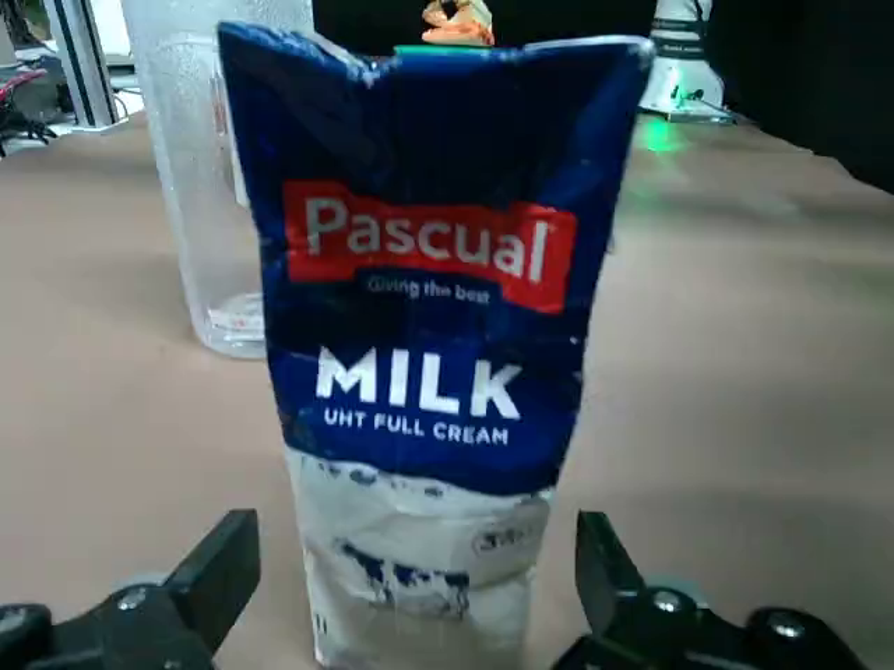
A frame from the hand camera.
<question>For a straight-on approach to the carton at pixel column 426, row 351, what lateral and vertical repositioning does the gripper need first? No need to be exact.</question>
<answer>right: 0 centimeters, up: 5 centimeters</answer>
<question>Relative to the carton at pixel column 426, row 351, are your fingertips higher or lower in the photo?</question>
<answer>lower</answer>
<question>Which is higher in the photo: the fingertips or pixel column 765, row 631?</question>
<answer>the fingertips</answer>
